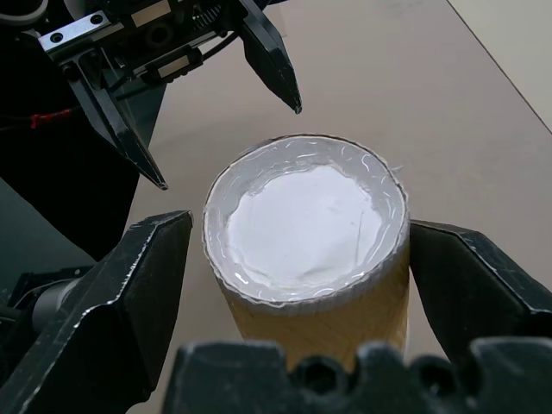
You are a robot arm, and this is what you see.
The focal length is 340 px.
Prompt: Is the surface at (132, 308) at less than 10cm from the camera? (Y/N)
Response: Y

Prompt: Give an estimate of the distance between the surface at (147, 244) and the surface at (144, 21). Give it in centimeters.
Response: The surface at (147, 244) and the surface at (144, 21) are 13.3cm apart.

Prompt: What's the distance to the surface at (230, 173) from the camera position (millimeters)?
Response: Along the camera's viewing axis, the surface at (230, 173) is 104mm out.

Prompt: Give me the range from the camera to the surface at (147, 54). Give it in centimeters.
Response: In camera coordinates, the surface at (147, 54) has a depth of 17.8cm.

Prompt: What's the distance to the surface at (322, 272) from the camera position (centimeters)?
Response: The distance from the camera to the surface at (322, 272) is 8.2cm.

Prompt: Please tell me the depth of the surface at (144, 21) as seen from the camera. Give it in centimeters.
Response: In camera coordinates, the surface at (144, 21) has a depth of 16.1cm.

